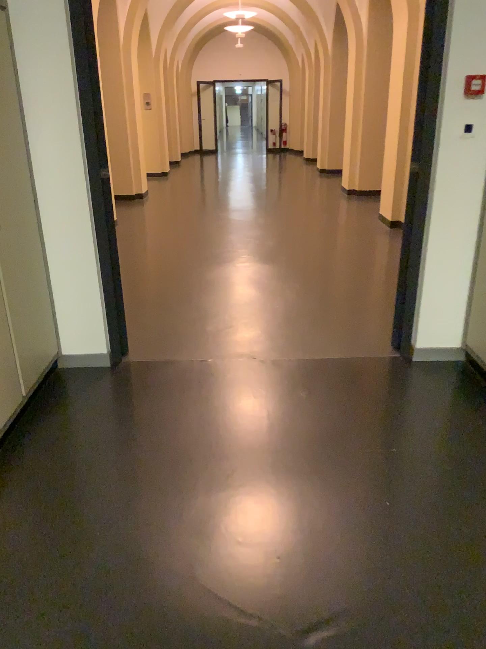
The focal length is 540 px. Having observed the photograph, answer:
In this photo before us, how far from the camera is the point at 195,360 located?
10.6 feet

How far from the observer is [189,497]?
2.08m

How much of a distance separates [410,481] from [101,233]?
1.97 m

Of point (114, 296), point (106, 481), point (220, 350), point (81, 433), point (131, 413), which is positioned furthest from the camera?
point (220, 350)

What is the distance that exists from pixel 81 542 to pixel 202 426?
0.82 m

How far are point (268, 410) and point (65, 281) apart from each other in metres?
1.33

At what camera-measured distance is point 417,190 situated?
2906 mm

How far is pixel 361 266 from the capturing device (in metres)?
4.93

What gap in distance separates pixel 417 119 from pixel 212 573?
7.76 feet

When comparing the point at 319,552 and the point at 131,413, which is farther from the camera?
the point at 131,413

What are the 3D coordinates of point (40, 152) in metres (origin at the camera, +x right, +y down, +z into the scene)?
(-1.01, -0.83, 2.69)

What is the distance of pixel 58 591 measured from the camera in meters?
1.68

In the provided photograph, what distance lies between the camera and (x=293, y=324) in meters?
3.72

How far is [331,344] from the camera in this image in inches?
134

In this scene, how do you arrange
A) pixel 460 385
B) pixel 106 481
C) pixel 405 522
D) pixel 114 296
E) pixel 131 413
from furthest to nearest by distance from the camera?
pixel 114 296 → pixel 460 385 → pixel 131 413 → pixel 106 481 → pixel 405 522

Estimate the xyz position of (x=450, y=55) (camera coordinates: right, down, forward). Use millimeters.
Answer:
(1017, -1274, 2611)

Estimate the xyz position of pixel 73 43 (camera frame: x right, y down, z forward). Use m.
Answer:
(-0.81, -1.31, 2.56)

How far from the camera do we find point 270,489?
2.12 metres

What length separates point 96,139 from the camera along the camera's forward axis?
8.98 feet

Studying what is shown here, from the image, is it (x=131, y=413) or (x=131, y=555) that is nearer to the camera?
(x=131, y=555)

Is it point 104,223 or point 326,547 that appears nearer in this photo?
point 326,547

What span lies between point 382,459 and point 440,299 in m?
1.15

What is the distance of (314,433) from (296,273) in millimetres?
2480
